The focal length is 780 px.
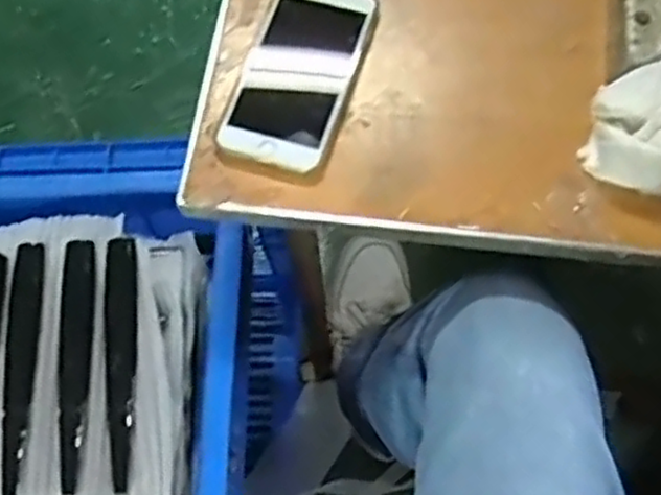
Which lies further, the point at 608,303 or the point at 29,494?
the point at 608,303

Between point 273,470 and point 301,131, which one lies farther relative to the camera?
point 273,470

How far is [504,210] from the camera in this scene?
0.53 m

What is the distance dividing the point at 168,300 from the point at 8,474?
0.526 ft

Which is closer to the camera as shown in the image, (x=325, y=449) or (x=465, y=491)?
(x=465, y=491)

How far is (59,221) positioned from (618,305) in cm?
87.7

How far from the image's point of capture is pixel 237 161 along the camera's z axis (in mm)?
539

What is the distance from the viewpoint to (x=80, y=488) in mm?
519

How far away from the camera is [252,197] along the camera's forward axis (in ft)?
1.75

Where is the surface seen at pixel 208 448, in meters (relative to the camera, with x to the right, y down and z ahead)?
(-0.091, 0.151, 0.582)

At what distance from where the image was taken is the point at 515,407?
0.50 meters

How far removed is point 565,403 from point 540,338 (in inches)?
1.80

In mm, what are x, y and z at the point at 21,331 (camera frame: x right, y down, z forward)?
(-220, 60, 555)

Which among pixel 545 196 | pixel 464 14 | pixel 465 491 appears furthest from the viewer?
pixel 464 14

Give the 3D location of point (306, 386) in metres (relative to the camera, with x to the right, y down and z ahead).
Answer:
(-0.034, 0.201, 1.117)

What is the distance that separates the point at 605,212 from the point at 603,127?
0.187ft

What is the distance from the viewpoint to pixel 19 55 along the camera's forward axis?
1.42 m

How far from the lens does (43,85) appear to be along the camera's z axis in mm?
1387

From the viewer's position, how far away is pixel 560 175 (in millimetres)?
542

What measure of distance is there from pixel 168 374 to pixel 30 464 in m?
0.11

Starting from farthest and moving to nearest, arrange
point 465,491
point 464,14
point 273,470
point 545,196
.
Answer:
point 273,470, point 464,14, point 545,196, point 465,491

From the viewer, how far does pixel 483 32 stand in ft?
1.94

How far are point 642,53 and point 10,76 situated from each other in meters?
1.19
